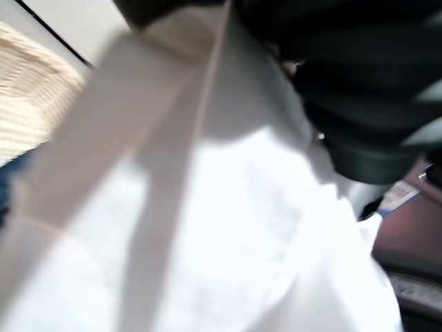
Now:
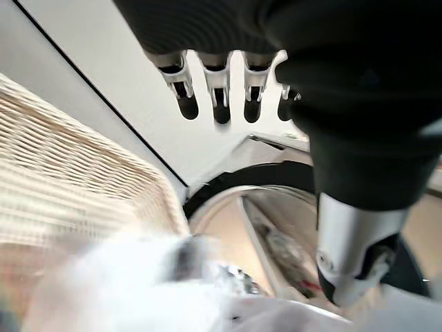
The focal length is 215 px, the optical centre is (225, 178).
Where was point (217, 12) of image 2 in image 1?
moved
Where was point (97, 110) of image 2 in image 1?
out of view
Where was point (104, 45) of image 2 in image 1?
out of view
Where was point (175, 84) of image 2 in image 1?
out of view
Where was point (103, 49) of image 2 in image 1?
out of view
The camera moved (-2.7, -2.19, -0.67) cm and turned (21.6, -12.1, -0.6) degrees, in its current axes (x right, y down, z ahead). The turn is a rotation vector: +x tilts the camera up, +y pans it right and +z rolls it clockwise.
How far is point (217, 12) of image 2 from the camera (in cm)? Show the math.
In image 1: it moved, so can't triangulate
Depth ~ 6.3 cm
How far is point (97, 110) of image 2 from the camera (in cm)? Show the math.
In image 1: out of view, so can't triangulate
Depth ~ 111.5 cm
